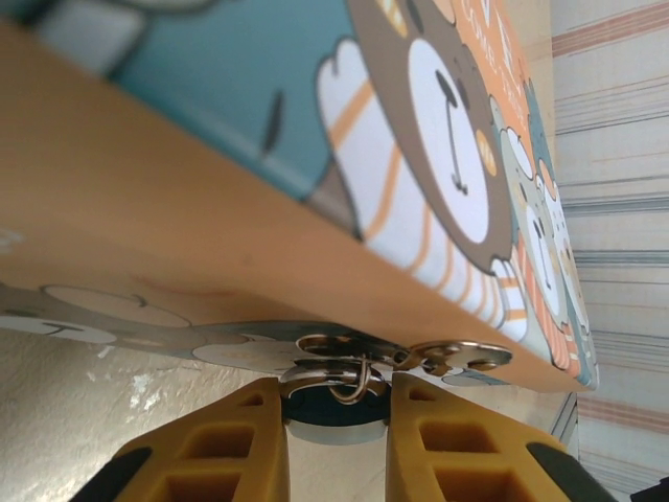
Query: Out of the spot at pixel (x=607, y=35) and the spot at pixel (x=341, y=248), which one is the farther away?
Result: That would be the spot at pixel (x=607, y=35).
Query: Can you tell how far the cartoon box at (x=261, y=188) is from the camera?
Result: 3.6 cm.
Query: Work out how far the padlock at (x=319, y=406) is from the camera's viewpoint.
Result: It's roughly 8.6 cm from the lens.
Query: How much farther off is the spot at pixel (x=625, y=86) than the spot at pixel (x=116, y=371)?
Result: Approximately 40.9 cm.
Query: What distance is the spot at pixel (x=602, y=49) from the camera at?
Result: 52.8 cm.
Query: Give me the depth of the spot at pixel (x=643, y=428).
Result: Somewhere near 56.5 cm.
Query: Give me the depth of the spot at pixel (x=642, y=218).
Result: I'd estimate 52.8 cm.
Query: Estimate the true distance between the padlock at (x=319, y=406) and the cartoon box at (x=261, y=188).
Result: approx 6.3 cm
